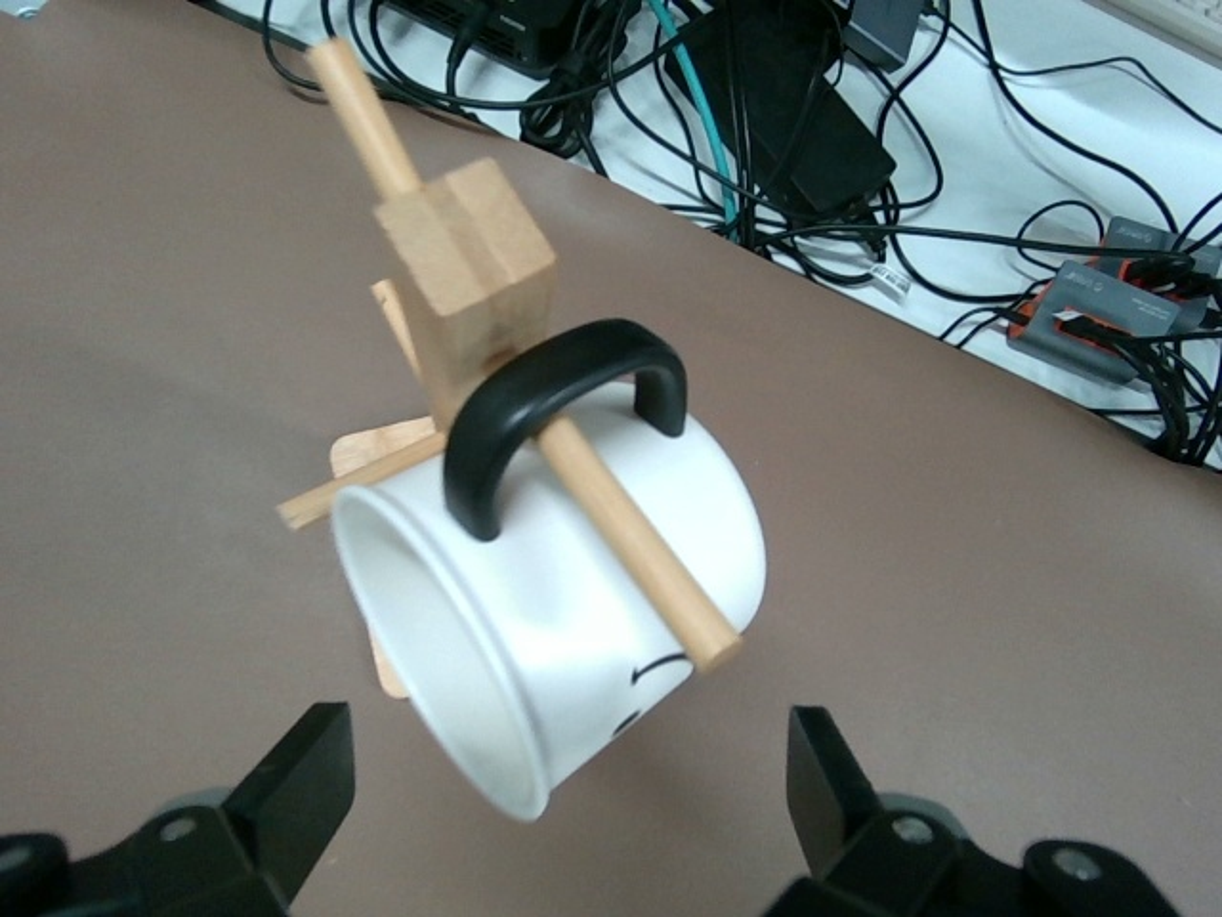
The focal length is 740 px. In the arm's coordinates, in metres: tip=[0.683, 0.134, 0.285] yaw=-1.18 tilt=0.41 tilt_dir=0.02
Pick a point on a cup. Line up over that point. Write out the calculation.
Cup: at (573, 621)
Going straight down, the gripper lands at: (570, 746)
Gap right in the image ≈ -0.001 m
Gap up in the image ≈ 0.026 m
Image right, in the arm's axes = (cos(yaw), sin(yaw)) = (cos(-1.18), sin(-1.18)) = (0.381, -0.925)
Image up, in the arm's axes = (-sin(yaw), cos(yaw)) = (0.925, 0.381)
Move = gap right × image right + gap up × image up = -0.001 × (0.381, -0.925) + 0.026 × (0.925, 0.381) = (0.024, 0.011) m
Target = tip + move = (0.683, 0.134) + (0.024, 0.011) = (0.707, 0.145) m
Distance to move = √(0.024² + 0.011²) = 0.026 m
Lined up before the move (within 0.02 m)? 0.026 ≥ 0.02, so no
